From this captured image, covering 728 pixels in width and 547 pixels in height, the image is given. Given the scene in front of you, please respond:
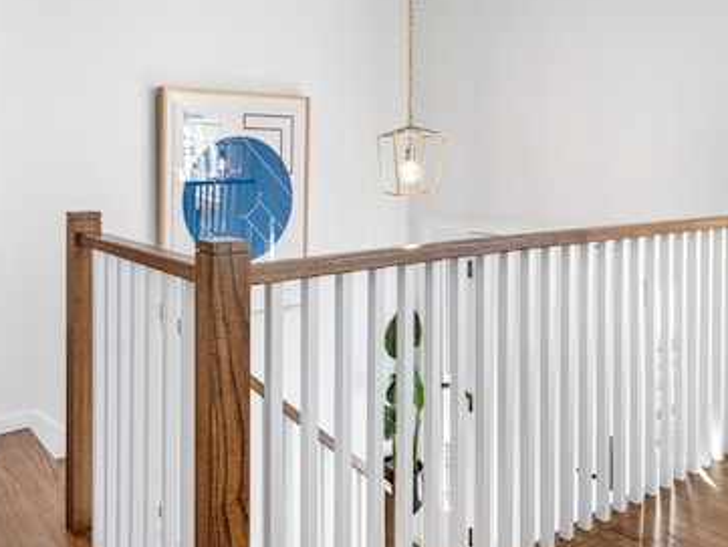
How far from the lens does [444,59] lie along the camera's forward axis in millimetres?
4492

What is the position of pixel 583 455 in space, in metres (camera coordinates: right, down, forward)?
(0.71, 0.59, 2.47)

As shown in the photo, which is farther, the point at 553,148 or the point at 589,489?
the point at 553,148

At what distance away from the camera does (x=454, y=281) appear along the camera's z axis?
1992mm

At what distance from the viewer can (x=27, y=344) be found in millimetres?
3287

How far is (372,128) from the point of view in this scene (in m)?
4.67

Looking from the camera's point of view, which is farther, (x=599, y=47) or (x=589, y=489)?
(x=599, y=47)

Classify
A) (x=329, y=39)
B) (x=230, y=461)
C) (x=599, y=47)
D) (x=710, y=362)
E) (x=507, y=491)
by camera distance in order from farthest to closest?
(x=329, y=39), (x=599, y=47), (x=710, y=362), (x=507, y=491), (x=230, y=461)

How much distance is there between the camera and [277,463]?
161 cm

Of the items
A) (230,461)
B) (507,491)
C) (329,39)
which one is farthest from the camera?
(329,39)

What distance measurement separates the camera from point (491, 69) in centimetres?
422

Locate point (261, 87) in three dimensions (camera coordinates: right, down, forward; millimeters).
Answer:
(-606, -1090, 4062)

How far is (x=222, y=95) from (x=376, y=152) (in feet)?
4.09

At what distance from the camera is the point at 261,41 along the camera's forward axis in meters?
4.03

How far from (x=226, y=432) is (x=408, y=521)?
0.69 m

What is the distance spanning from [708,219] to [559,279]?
1057 millimetres

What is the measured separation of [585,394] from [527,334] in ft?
1.27

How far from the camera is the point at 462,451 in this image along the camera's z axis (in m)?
2.09

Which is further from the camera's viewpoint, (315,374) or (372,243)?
(372,243)

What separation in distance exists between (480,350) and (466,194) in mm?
2468

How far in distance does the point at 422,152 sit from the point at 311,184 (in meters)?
0.80

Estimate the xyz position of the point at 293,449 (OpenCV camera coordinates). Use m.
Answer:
(-0.34, 0.81, 3.37)

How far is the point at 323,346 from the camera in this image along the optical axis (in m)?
4.13
